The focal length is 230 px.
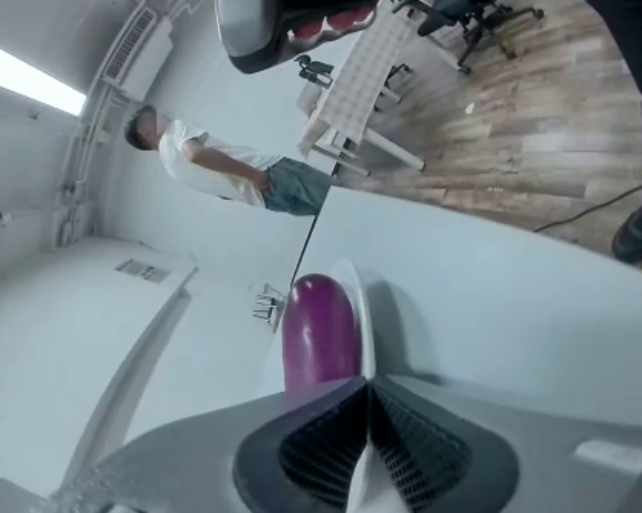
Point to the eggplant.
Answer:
(318, 329)

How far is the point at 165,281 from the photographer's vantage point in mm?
2442

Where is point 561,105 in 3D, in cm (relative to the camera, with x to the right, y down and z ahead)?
(96.4, -67.0, 54.6)

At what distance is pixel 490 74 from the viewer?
969 millimetres

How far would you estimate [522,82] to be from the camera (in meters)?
0.745

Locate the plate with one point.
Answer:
(357, 309)

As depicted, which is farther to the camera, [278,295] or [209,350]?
[278,295]

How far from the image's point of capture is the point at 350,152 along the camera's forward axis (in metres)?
2.795

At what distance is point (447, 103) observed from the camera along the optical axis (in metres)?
1.323

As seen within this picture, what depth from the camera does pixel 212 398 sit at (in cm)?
142.3

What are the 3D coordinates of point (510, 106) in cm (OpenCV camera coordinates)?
(91.8, -79.1, 81.0)

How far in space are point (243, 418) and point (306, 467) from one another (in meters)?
0.027

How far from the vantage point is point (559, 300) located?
53 mm

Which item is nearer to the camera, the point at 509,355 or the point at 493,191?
the point at 509,355

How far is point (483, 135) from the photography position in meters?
0.964

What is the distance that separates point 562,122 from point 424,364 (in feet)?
3.836

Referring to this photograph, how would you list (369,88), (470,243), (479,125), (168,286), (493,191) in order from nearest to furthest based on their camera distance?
(470,243)
(493,191)
(479,125)
(369,88)
(168,286)

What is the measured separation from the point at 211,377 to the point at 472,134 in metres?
2.374

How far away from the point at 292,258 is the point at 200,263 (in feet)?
4.307
